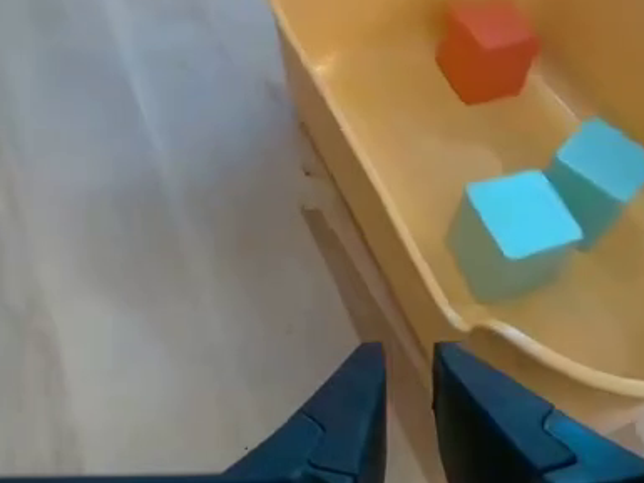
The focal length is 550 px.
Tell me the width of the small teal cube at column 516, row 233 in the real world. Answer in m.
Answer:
~0.040 metres
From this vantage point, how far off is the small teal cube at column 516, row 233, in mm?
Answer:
~174 millimetres
